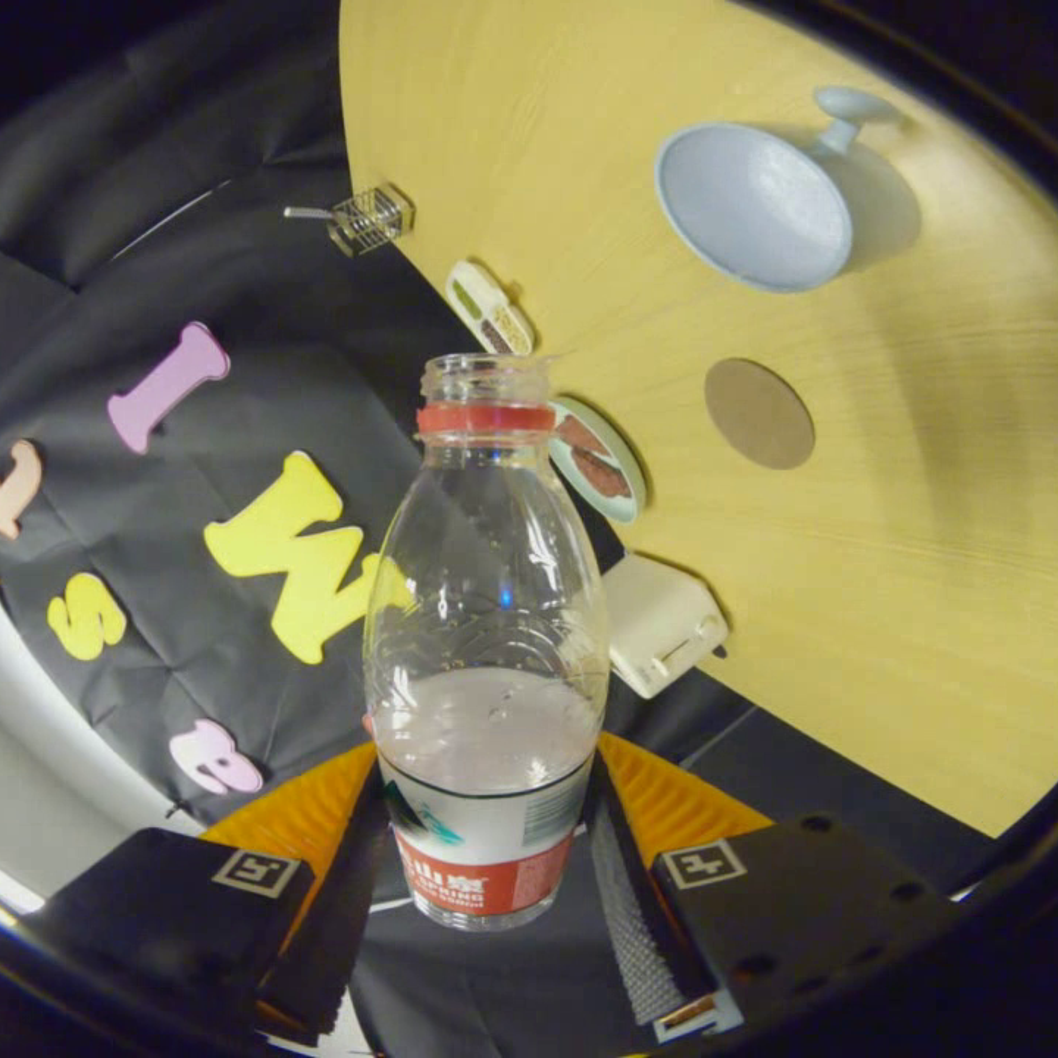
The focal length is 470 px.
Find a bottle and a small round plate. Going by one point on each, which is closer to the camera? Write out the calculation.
Bottle: pixel (488, 622), depth ~ 9.6 cm
Small round plate: pixel (613, 465), depth ~ 52.8 cm
Comparison: 9.6 < 52.8
Closer to the camera: bottle
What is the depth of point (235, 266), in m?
0.731
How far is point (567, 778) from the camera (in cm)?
10.1
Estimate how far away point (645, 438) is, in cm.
47.0
